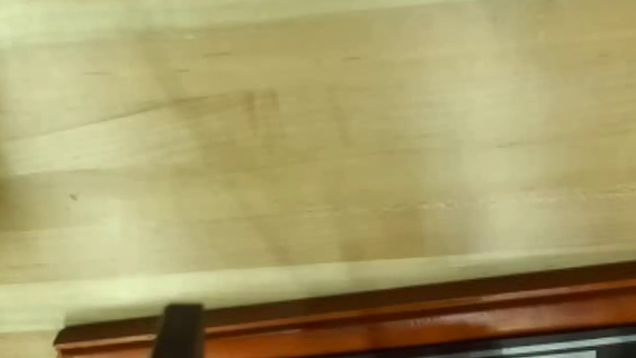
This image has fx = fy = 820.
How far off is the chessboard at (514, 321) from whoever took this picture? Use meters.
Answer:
0.335
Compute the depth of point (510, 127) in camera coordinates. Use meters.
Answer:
0.312
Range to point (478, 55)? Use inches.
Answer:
11.8
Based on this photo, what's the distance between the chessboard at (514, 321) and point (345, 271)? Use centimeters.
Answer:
7.2
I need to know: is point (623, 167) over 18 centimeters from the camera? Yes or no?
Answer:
Yes.
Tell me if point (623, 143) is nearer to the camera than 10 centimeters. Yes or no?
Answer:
No.
